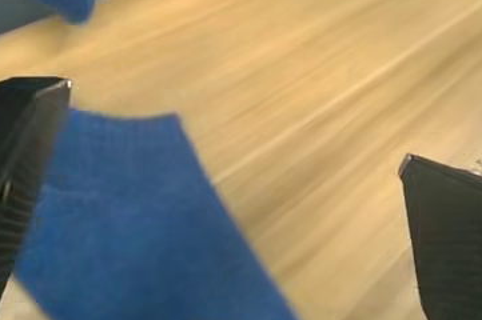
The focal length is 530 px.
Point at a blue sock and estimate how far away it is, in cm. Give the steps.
Pixel: (134, 258)
Endpoints: (46, 310), (221, 205)
Size in pixels = √((221 - 46)² + (310 - 205)²) = 204 px
Physical size ≈ 8.0 cm
Distance from the camera = focal length · physical size / size in pixels = 530 · 8.0 / 204 = 20.8 cm
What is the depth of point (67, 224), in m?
0.205
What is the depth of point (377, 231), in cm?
24.4
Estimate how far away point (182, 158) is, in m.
0.230
